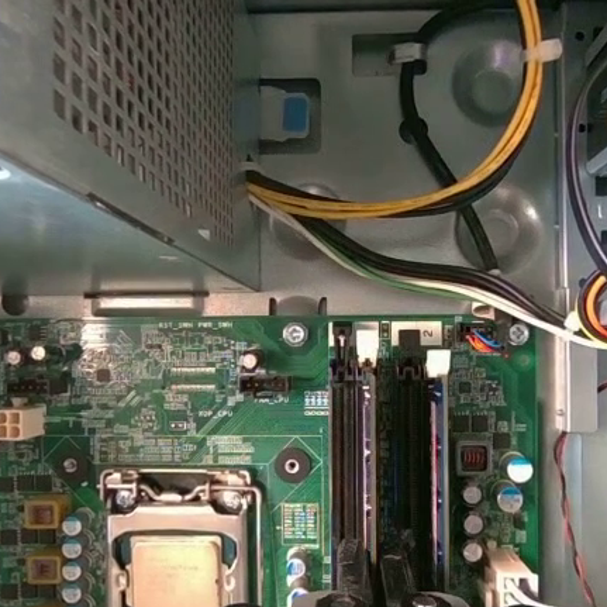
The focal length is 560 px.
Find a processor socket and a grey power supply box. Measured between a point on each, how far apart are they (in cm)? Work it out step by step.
Processor socket: at (178, 578), depth ≈ 18.0 cm
Grey power supply box: at (73, 127), depth ≈ 6.8 cm
Difference across the image ≈ 10.4 cm
Depth difference = 18.0 − 6.8 = 11.2 cm
Total distance = √(difference across the image² + depth difference²) = √(10.4² + 11.2²) = 15.3 cm
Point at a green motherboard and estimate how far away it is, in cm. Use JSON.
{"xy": [172, 382], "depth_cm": 18.7}
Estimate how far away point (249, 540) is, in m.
0.183
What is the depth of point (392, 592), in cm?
11.5
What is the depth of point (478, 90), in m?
0.193
